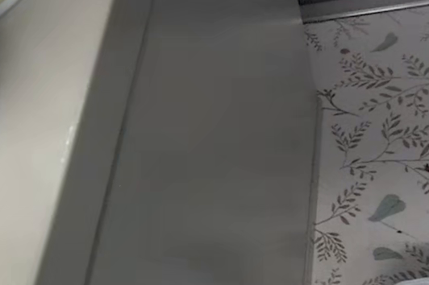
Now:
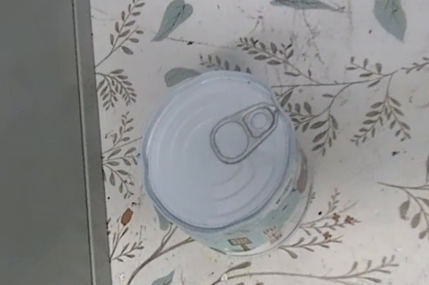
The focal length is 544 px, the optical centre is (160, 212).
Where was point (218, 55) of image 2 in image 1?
[421, 248]
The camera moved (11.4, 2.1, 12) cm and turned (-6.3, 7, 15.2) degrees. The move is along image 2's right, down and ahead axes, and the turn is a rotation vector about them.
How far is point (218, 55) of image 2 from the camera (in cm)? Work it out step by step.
Match in image 1: (421, 248)
Lens distortion: small, but non-square pixels can throw off triangulation
Estimated depth ≈ 33.5 cm
